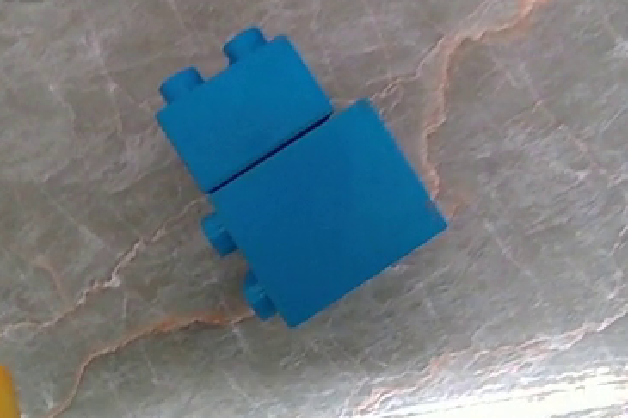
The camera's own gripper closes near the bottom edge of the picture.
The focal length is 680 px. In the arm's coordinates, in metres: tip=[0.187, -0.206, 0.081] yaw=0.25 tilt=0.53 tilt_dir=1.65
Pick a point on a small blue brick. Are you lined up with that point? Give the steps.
Small blue brick: at (229, 121)
Where the gripper would land: (296, 336)
Gap right in the image ≈ -0.013 m
Gap up in the image ≈ 0.043 m
Image right, in the arm's axes = (cos(yaw), sin(yaw)) = (cos(0.25), sin(0.25)) = (0.969, 0.247)
Image up, in the arm's axes = (-sin(yaw), cos(yaw)) = (-0.247, 0.969)
Move = gap right × image right + gap up × image up = -0.013 × (0.969, 0.247) + 0.043 × (-0.247, 0.969) = (-0.023, 0.038) m
New position = tip + move = (0.187, -0.206) + (-0.023, 0.038) = (0.164, -0.168) m
Length of the move = √((-0.023)² + 0.038²) = 0.044 m
Lined up (within 0.02 m)? 0.044 ≥ 0.02, so no
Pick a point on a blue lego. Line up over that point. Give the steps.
Blue lego: at (324, 205)
Where the gripper would land: (296, 336)
Gap right in the image ≈ 0.006 m
Gap up in the image ≈ 0.026 m
Image right, in the arm's axes = (cos(yaw), sin(yaw)) = (cos(0.25), sin(0.25)) = (0.969, 0.247)
Image up, in the arm's axes = (-sin(yaw), cos(yaw)) = (-0.247, 0.969)
Move = gap right × image right + gap up × image up = 0.006 × (0.969, 0.247) + 0.026 × (-0.247, 0.969) = (-0.001, 0.027) m
New position = tip + move = (0.187, -0.206) + (-0.001, 0.027) = (0.186, -0.179) m
Length of the move = √((-0.001)² + 0.027²) = 0.027 m
Lined up before the move (within 0.02 m)? 0.027 ≥ 0.02, so no
